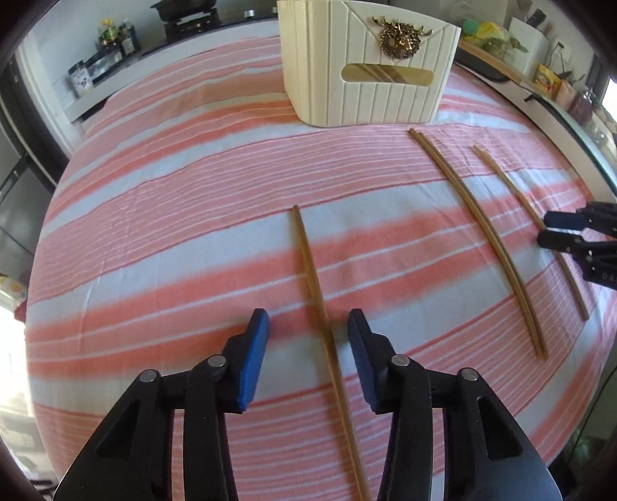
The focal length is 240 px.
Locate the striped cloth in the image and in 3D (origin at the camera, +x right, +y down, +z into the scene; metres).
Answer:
(154, 216), at (-0.118, -0.030, 0.156)

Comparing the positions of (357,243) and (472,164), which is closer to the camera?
(357,243)

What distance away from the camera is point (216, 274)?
135 mm

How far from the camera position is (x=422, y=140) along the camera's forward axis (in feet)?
0.620

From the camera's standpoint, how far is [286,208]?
0.155m

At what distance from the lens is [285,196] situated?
160 millimetres

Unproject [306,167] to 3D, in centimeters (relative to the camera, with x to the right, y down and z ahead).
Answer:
(0.0, -6.7, 17.2)

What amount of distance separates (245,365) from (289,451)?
6.4 centimetres

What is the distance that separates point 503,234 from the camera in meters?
0.145

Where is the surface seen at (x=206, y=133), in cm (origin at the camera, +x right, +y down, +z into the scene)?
(-9.9, -12.0, 19.9)

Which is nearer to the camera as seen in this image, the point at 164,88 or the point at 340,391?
the point at 340,391

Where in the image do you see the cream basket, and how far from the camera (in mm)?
(366, 69), 148 mm

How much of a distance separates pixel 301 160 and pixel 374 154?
0.060 metres

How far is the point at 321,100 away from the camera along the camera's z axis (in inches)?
6.82

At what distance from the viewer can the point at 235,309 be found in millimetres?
125

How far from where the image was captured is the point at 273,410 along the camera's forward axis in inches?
3.98

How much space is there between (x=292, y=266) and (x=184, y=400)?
93mm

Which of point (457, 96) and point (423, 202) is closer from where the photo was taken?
point (423, 202)

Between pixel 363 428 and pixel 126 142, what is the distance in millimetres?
362
